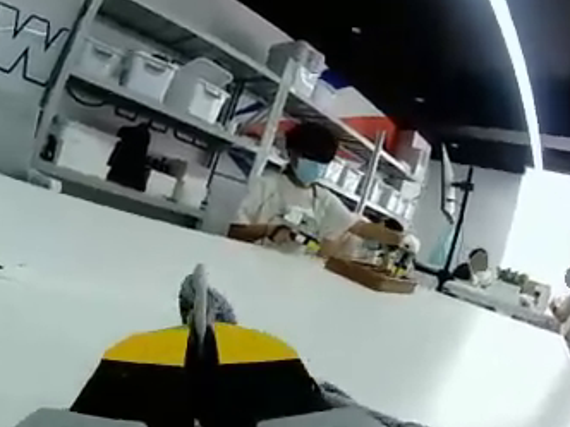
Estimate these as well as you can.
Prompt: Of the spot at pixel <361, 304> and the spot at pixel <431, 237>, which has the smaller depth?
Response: the spot at pixel <361, 304>

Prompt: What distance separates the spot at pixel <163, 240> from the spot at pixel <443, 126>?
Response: 16.1 feet

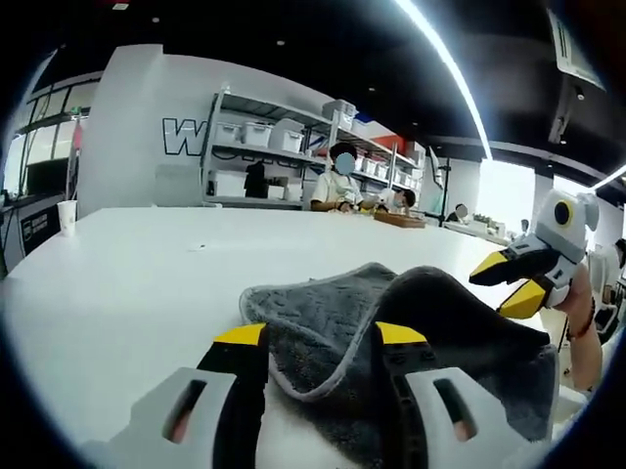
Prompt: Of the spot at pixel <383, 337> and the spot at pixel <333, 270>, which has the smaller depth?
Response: the spot at pixel <383, 337>

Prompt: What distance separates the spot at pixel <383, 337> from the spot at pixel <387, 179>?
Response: 12.7 feet

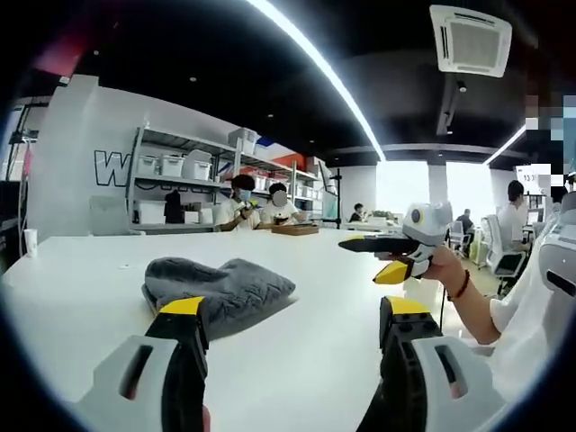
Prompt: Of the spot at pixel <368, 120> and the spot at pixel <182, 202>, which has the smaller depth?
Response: the spot at pixel <182, 202>

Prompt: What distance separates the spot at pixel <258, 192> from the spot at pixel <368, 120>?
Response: 9.1 feet

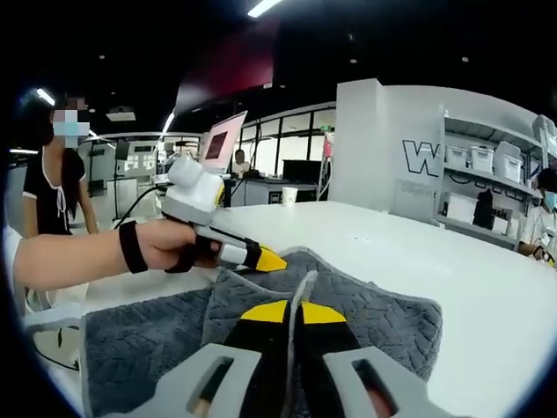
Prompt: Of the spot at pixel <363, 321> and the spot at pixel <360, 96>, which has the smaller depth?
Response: the spot at pixel <363, 321>

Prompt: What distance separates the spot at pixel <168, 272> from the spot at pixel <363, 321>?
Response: 0.8 feet

